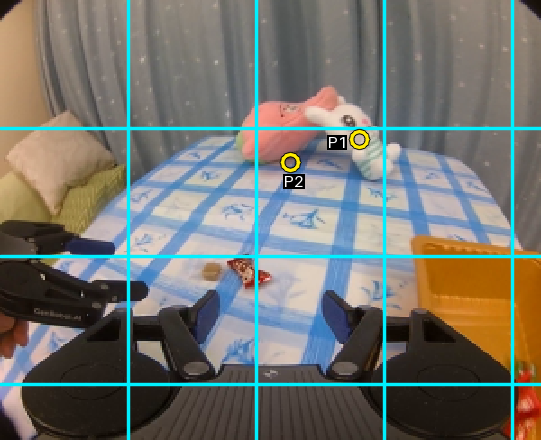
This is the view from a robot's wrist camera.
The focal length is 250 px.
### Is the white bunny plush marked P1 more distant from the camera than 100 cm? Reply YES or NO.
NO.

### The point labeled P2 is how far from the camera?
~54.6 cm.

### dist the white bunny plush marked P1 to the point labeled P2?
~17.2 cm.

